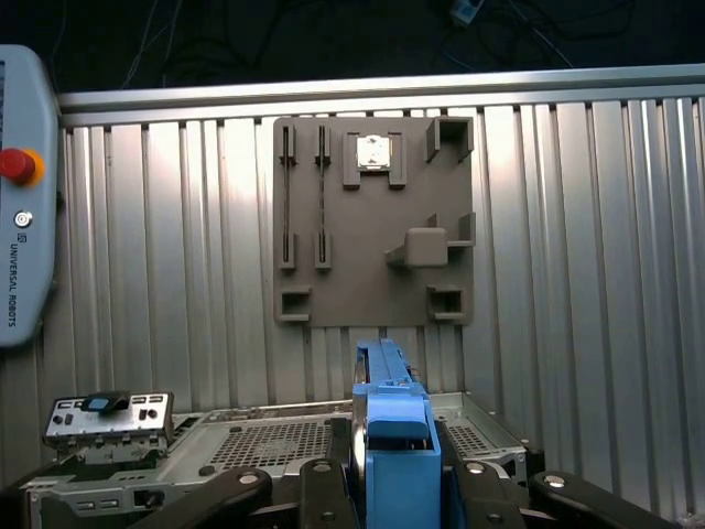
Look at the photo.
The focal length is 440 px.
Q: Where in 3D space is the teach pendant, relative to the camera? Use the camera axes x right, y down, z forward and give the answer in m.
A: [-0.320, -0.070, 0.417]
